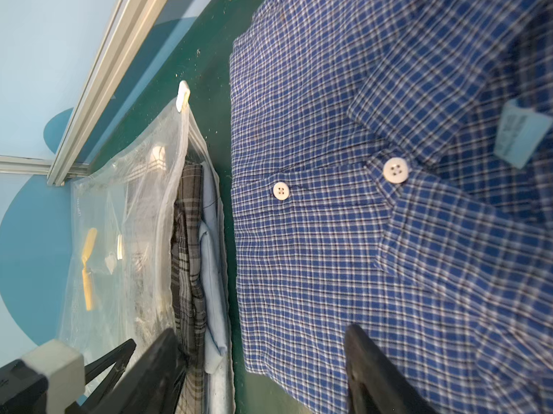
Give the straight-line distance between the blue checked shirt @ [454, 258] and the tool tip.
Options: 39.9 centimetres | 10.5 centimetres | 20.4 centimetres | 77.9 centimetres
10.5 centimetres
